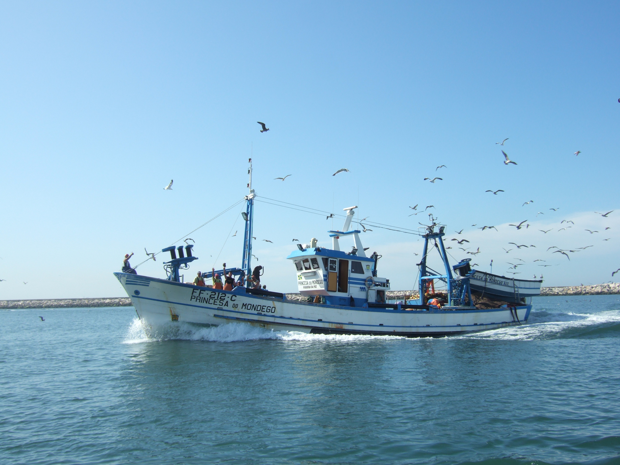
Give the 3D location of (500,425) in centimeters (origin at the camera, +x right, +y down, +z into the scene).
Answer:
(372, 377, 812)

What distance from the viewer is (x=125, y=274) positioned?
18516mm

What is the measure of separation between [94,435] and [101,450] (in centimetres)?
97

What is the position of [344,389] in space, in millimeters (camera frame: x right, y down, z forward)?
(904, 4113, 10891)

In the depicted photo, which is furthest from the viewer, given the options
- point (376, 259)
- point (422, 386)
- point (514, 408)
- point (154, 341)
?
point (376, 259)

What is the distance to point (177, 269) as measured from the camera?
19375mm

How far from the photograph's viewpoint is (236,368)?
1338cm

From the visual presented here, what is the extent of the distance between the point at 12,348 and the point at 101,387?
49.9 ft

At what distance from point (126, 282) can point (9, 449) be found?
11500mm

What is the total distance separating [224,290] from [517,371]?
1236cm

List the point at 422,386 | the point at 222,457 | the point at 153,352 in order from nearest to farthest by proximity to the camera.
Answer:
1. the point at 222,457
2. the point at 422,386
3. the point at 153,352

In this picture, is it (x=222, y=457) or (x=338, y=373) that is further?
(x=338, y=373)

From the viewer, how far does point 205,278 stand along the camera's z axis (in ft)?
70.4

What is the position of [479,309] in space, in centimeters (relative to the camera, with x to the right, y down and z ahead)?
(1028, 469, 2530)

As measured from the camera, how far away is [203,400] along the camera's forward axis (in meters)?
10.0

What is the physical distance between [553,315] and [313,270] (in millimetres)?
21769

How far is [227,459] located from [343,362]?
8.08m

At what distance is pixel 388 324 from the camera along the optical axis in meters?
22.1

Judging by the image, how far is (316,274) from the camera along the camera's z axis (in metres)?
21.8

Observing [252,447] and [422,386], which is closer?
[252,447]

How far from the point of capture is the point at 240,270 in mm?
21734

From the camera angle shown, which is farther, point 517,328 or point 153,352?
point 517,328

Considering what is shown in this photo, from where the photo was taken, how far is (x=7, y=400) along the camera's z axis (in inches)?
434
